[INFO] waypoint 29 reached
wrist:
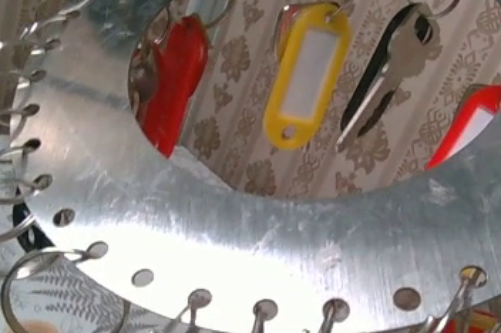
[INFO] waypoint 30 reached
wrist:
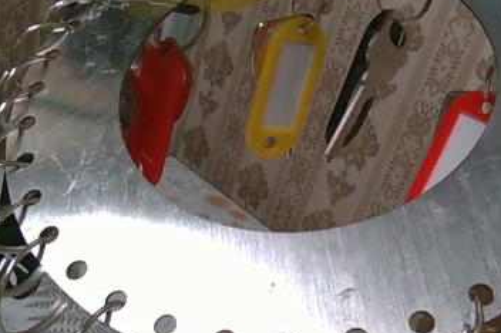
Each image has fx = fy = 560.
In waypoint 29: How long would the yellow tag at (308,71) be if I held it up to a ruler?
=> Roughly 5.3 centimetres
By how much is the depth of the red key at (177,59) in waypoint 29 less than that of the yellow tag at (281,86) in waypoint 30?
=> 2.6 centimetres
